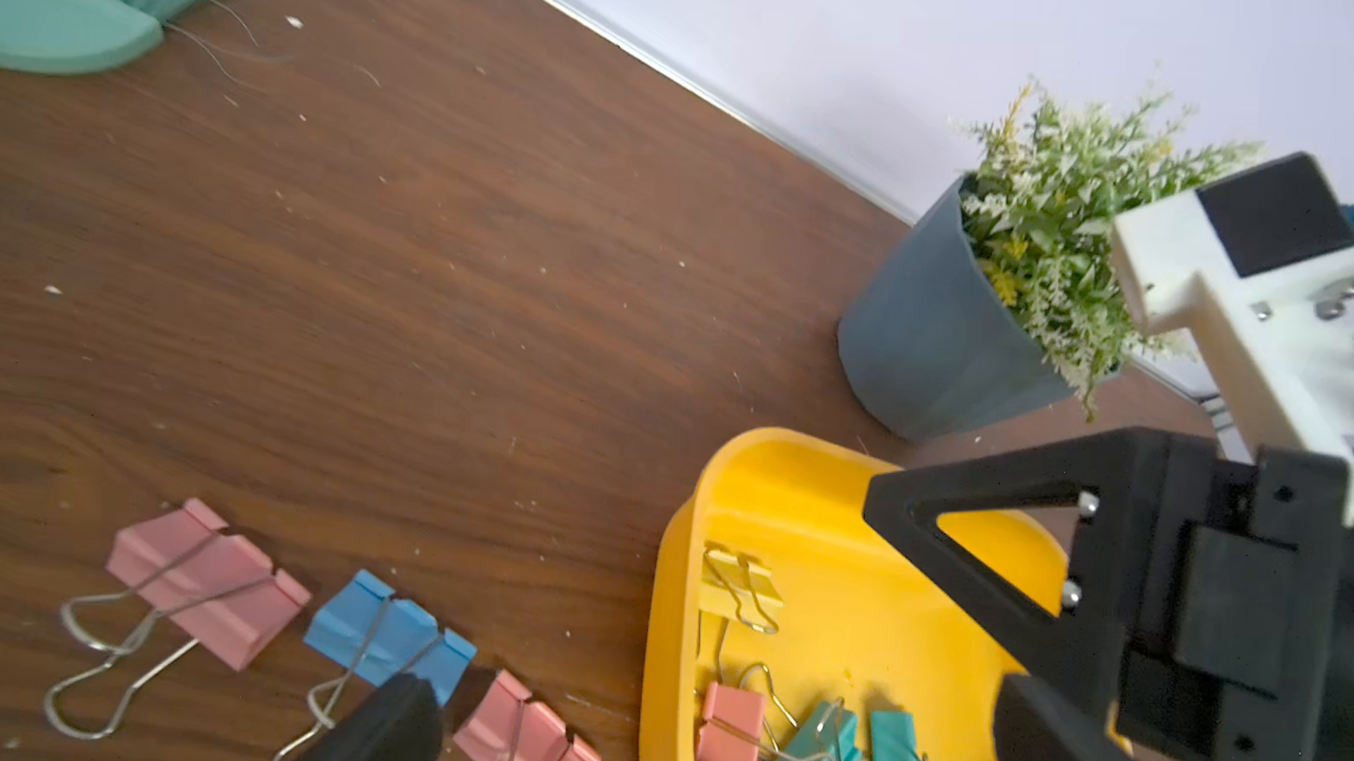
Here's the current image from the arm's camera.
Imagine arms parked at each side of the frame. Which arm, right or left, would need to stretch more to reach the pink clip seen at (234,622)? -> Right
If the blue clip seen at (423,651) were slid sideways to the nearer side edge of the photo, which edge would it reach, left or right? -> Left
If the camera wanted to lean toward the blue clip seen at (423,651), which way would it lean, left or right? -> Left
